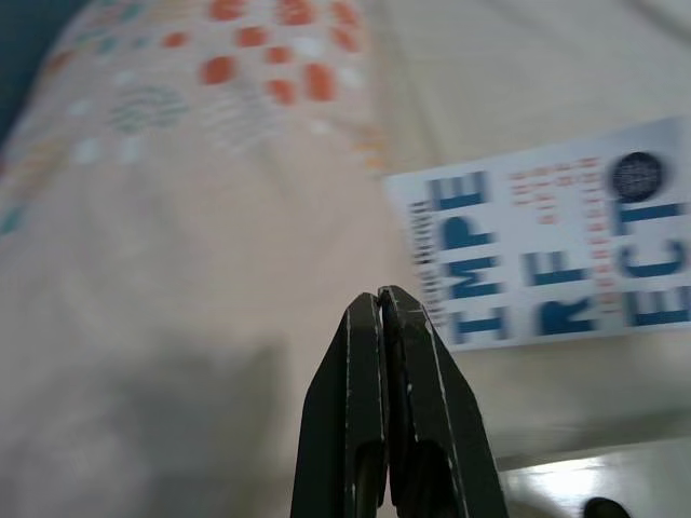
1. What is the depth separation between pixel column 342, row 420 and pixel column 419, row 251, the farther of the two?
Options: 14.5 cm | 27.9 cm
27.9 cm
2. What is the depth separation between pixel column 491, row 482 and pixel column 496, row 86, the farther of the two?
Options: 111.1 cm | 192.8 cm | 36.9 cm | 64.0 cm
36.9 cm
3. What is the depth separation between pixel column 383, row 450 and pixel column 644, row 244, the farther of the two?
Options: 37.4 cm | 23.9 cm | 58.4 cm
23.9 cm
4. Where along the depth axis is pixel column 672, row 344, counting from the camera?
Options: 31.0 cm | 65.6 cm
31.0 cm
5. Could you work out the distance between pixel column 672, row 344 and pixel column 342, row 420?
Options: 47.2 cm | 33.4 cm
33.4 cm
